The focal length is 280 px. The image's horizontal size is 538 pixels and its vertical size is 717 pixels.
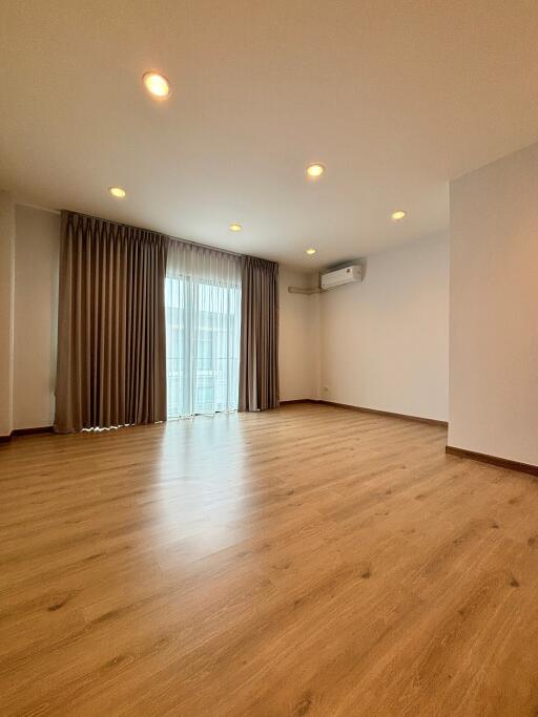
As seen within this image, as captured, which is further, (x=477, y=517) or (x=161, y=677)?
(x=477, y=517)

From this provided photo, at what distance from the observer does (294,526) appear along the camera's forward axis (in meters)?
1.49

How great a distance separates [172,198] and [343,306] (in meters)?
3.29

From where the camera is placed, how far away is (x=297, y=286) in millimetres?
5574

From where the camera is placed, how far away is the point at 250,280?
472 cm

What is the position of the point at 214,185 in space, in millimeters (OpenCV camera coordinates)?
(-519, -1662, 2705)

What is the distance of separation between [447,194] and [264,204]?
1865 millimetres

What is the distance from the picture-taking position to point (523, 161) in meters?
2.19

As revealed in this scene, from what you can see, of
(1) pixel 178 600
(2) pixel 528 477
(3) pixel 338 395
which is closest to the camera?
(1) pixel 178 600

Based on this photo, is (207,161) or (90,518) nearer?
(90,518)

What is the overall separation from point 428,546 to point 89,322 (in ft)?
12.5

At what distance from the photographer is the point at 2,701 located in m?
0.71

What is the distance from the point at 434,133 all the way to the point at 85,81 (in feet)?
7.61

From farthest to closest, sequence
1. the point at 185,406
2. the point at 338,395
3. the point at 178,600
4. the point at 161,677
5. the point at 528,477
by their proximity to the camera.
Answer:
the point at 338,395 → the point at 185,406 → the point at 528,477 → the point at 178,600 → the point at 161,677

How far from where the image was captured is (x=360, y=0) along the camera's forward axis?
129 centimetres

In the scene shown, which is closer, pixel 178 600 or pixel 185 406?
pixel 178 600

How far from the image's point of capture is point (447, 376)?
374 centimetres

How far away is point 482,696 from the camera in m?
0.74

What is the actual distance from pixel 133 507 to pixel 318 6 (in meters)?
2.75

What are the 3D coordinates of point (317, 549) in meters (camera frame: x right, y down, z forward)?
(0.23, 0.89, 1.31)

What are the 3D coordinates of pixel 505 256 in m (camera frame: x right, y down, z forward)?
(1.93, -0.83, 2.30)

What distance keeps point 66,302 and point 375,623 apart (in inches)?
152

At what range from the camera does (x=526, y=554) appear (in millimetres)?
1295
